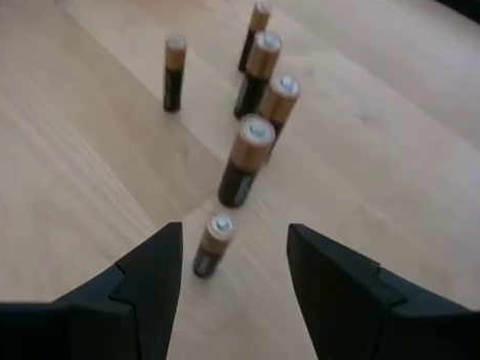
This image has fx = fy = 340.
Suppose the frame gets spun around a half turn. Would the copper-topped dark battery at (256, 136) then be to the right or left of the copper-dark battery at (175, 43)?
Left
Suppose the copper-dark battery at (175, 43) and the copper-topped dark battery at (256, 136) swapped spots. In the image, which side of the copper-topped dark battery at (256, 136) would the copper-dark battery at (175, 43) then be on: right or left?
Right
